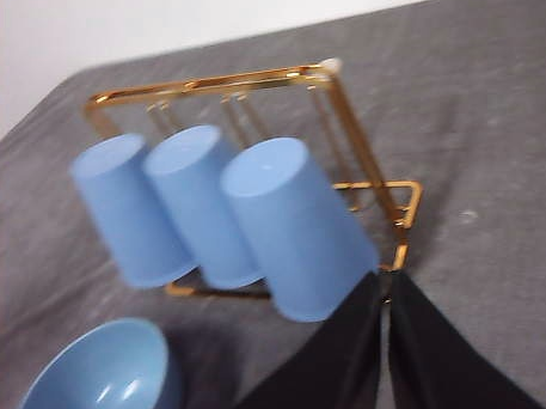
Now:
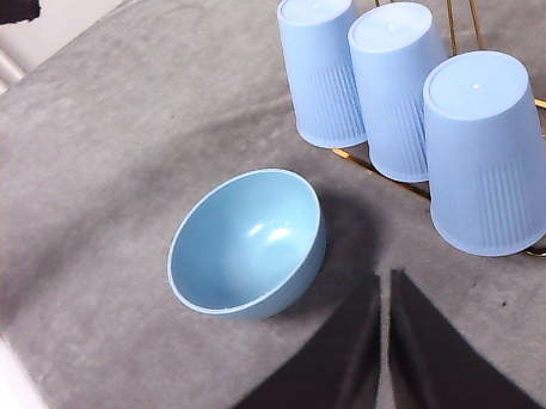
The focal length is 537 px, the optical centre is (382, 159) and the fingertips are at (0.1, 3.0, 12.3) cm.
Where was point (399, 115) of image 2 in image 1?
[216, 222]
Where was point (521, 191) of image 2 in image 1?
[336, 245]
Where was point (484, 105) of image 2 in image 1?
[277, 178]
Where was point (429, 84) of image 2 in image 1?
[226, 178]
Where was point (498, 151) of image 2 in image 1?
[304, 212]
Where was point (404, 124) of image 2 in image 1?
[224, 230]
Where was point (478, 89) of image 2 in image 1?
[269, 169]
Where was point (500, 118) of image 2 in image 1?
[293, 183]
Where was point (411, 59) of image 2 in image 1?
[210, 166]
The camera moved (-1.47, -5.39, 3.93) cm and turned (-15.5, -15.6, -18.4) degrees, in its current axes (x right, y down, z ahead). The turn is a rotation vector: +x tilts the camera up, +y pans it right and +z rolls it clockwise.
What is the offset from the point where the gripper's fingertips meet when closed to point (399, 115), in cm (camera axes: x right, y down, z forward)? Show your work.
Same point in image 1: (216, 222)
Lens distortion: small
Without the rotation = (216, 222) rotated by (15.5, 15.6, 18.4) degrees = (376, 47)
Shift in y = 47 - 115 = -68 px
Pixels from centre = 47 - 159 = -112 px
Depth = (focal length × move down - pixels from centre × move ahead) / shift = (537 × (-5.39) - (-112) × 3.93) / (-68) = (-2894.43 - (-440.16)) / (-68) = -2454.27 / (-68) = 36.1 cm
Right of the camera = (x - centre x) × depth / focal length = (399 - 382) × 36.1 / 537 = 1.1 cm
Down from the camera = (y - centre y) × depth / focal length = (115 - 159) × 36.1 / 537 = -3.0 cm
Offset = (right, down, depth) - fingertips = (1.1, -3.0, 36.1) - (0.1, 3.0, 12.3) = (1.0, -6.0, 23.8) cm
If I closed now, would that point be between the fingertips? no
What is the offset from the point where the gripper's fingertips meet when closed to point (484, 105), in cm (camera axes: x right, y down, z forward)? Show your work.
Same point in image 1: (277, 178)
Lens distortion: small
Without the rotation = (277, 178) rotated by (15.5, 15.6, 18.4) degrees = (445, 21)
Shift in y = 21 - 105 = -84 px
Pixels from centre = 21 - 159 = -138 px
Depth = (focal length × move down - pixels from centre × move ahead) / shift = (537 × (-5.39) - (-138) × 3.93) / (-84) = (-2894.43 - (-542.34)) / (-84) = -2352.09 / (-84) = 28.0 cm
Right of the camera = (x - centre x) × depth / focal length = (484 - 382) × 28.0 / 537 = 5.3 cm
Down from the camera = (y - centre y) × depth / focal length = (105 - 159) × 28.0 / 537 = -2.8 cm
Offset = (right, down, depth) - fingertips = (5.3, -2.8, 28.0) - (0.1, 3.0, 12.3) = (5.2, -5.8, 15.7) cm
If I closed now, would that point be between the fingertips? no
